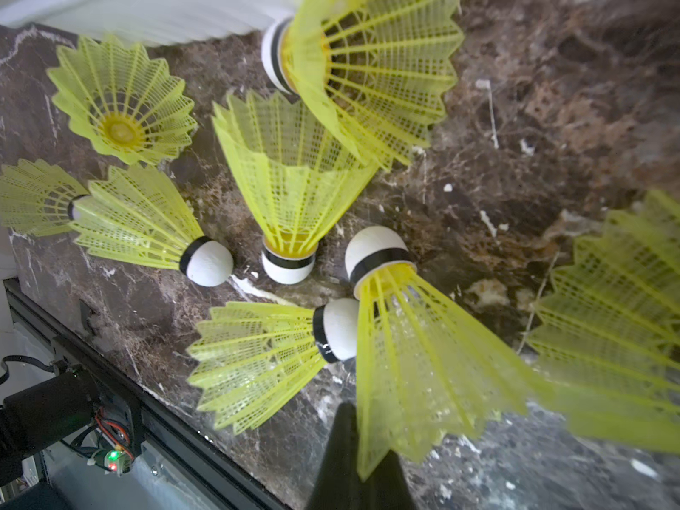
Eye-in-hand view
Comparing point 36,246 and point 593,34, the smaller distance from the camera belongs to point 593,34.
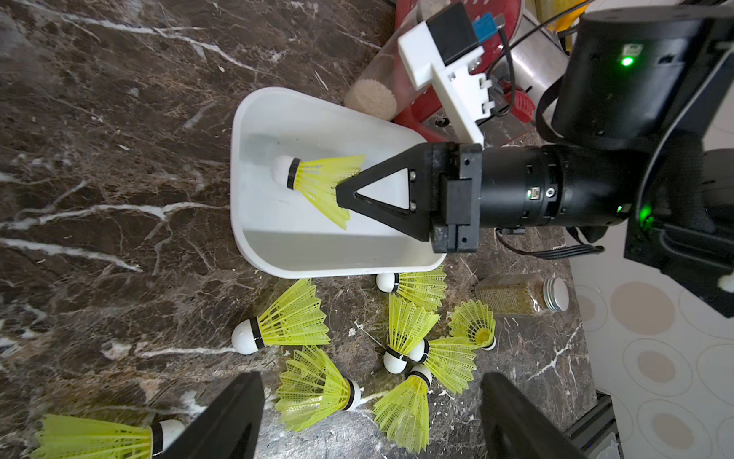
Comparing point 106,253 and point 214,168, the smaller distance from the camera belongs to point 106,253.
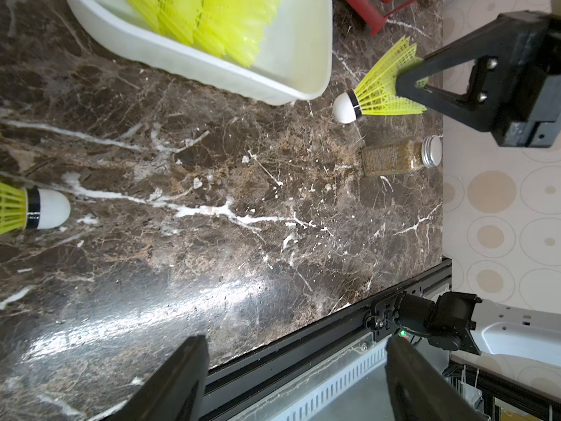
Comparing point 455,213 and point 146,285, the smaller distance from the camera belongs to point 146,285.
